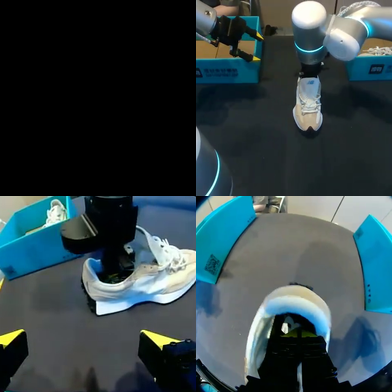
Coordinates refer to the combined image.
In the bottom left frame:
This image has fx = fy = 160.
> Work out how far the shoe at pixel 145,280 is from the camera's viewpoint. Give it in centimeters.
28.7 cm or so.
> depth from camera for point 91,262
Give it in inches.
Estimated at 12.0 in.
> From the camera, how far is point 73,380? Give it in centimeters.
Looks like 28.1 cm.
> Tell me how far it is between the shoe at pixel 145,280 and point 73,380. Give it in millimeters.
Approximately 239 mm.
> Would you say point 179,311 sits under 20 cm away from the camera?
No
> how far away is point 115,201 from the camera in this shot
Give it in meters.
The depth is 0.176 m.
